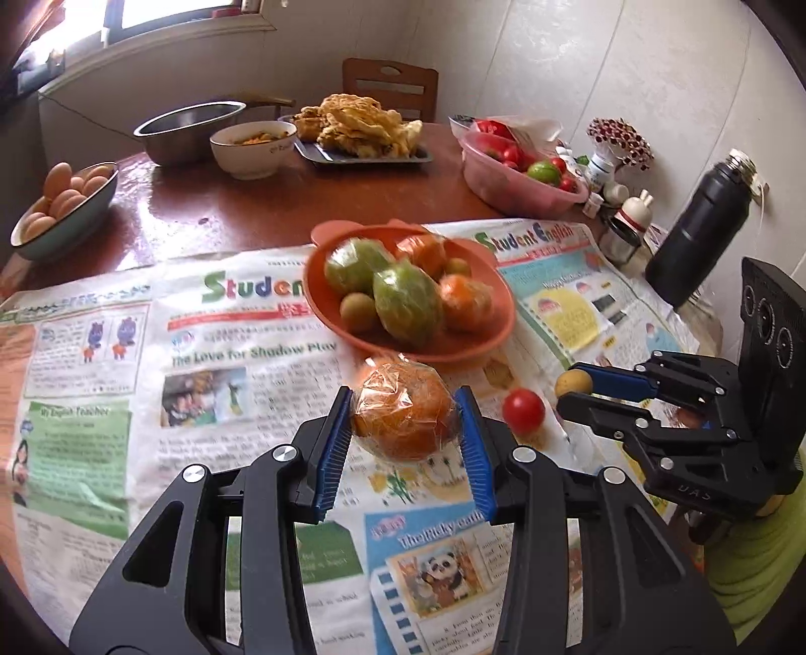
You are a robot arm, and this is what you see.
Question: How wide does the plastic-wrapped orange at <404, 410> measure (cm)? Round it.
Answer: 4

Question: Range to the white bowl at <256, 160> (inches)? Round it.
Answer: 12

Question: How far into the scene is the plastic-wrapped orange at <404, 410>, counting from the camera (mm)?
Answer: 98

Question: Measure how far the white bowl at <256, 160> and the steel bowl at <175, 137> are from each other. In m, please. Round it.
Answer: 0.15

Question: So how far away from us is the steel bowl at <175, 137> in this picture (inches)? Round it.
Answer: 11

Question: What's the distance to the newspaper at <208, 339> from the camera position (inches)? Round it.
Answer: 7

